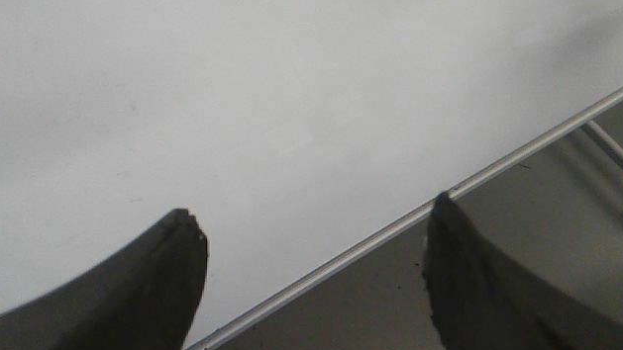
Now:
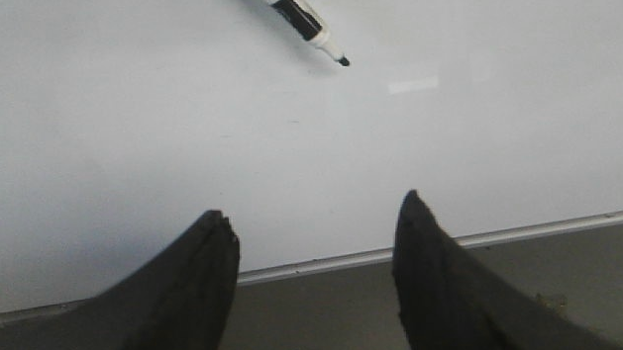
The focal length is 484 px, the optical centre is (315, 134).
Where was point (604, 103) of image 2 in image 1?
[396, 97]
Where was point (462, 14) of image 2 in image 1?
[243, 62]
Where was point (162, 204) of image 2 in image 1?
hidden
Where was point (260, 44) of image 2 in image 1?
[74, 139]
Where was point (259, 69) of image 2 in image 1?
[82, 162]
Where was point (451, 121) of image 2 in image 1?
[279, 152]
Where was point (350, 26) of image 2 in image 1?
[150, 99]
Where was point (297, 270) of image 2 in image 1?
[202, 344]
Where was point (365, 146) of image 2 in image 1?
[214, 199]
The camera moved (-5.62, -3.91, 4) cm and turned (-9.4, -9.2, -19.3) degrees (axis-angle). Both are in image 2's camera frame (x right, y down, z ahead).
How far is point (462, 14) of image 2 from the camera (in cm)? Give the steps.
Same point in image 1: (243, 62)
Lens distortion: small
Without the rotation = (243, 62) rotated by (9.4, 9.2, 19.3) degrees = (361, -27)
Shift in x = 361 − 462 = -101 px
Pixels from centre = 361 − 315 = 46 px
Depth = (focal length × move right − pixels from centre × move ahead) ÷ shift = (484 × (-5.62) − 46 × 4) ÷ (-101) = (-2720.08 − 184) ÷ (-101) = -2904.08 ÷ (-101) = 28.8 cm
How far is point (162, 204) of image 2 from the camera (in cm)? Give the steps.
Same point in image 1: hidden, so can't triangulate
Depth ≈ 36.3 cm
